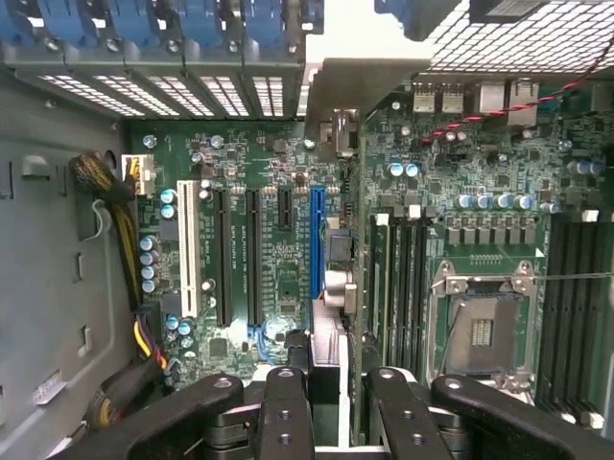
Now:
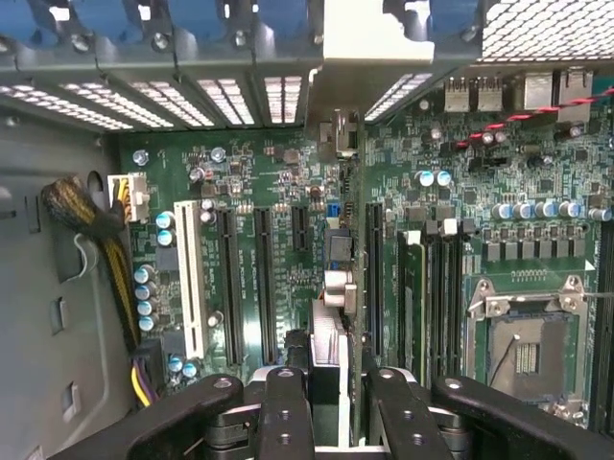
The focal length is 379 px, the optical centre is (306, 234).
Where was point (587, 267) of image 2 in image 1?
[537, 254]
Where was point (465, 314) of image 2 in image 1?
[428, 291]
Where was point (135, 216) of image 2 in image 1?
[143, 190]
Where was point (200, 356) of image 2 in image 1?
[194, 315]
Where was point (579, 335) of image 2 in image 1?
[529, 314]
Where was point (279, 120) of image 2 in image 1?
[270, 113]
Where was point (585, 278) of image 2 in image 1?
[536, 264]
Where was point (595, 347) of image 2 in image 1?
[543, 325]
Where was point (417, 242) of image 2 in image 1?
[386, 224]
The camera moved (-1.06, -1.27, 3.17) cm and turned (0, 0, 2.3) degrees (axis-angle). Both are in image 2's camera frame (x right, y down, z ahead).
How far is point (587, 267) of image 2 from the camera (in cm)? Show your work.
Same point in image 1: (537, 254)
Lens distortion: small
Corrected for the turn = (537, 254) rotated by (0, 0, -2.3) degrees = (538, 245)
Parallax in x = 538 - 587 = -49 px
Pixels from centre = 538 - 306 = 232 px
Depth = (focal length · move right - pixels from centre · move ahead) / parallax = (379 · (-1.06) - 232 · 3.17) / (-49) = (-401.74 - 735.44) / (-49) = -1137.18 / (-49) = 23.2 cm
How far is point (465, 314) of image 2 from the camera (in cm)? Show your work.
Same point in image 1: (428, 291)
Lens distortion: small
Corrected for the turn = (428, 291) rotated by (0, 0, -2.3) degrees = (430, 286)
Parallax in x = 430 - 465 = -35 px
Pixels from centre = 430 - 306 = 124 px
Depth = (focal length · move right - pixels from centre · move ahead) / parallax = (379 · (-1.06) - 124 · 3.17) / (-35) = (-401.74 - 393.08) / (-35) = -794.82 / (-35) = 22.7 cm
